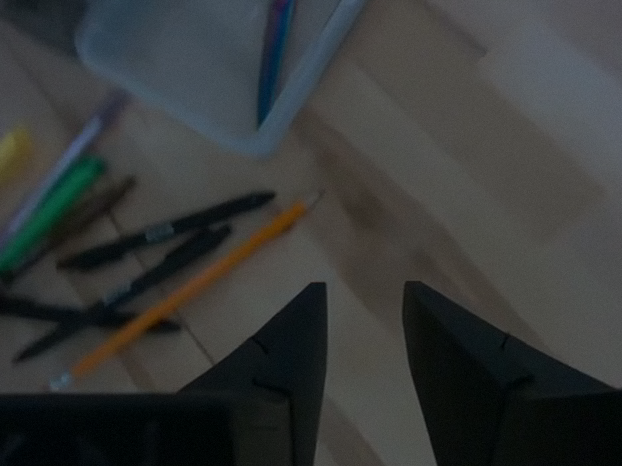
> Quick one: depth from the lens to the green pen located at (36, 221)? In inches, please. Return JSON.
{"answer_in": 11}
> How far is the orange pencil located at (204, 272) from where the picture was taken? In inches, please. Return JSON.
{"answer_in": 10}
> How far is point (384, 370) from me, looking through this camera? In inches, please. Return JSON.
{"answer_in": 9}
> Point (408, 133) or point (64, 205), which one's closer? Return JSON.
{"answer": "point (408, 133)"}
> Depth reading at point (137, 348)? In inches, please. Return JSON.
{"answer_in": 10}
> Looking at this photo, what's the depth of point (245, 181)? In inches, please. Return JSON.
{"answer_in": 10}
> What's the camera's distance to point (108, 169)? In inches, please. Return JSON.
{"answer_in": 11}
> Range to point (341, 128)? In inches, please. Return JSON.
{"answer_in": 10}
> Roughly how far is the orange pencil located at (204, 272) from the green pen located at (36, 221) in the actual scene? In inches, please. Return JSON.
{"answer_in": 5}
